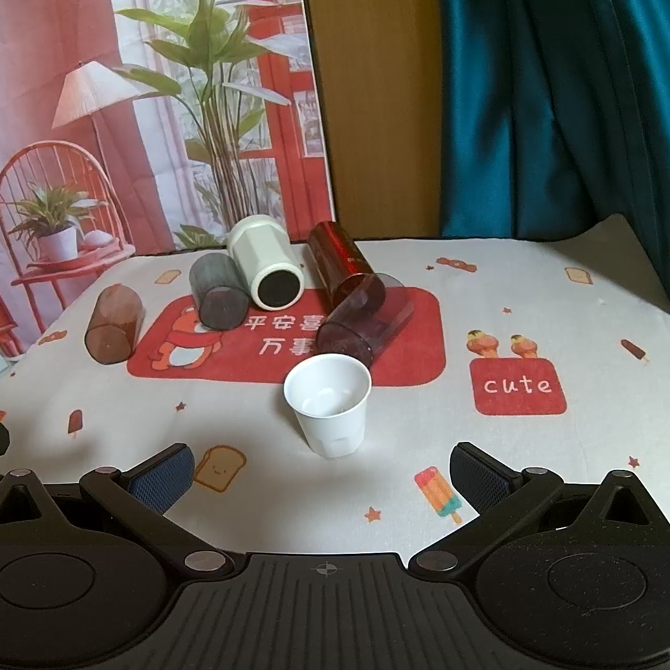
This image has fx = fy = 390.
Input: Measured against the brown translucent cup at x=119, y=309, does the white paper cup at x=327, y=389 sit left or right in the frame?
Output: right
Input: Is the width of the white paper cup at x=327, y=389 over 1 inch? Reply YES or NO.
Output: YES
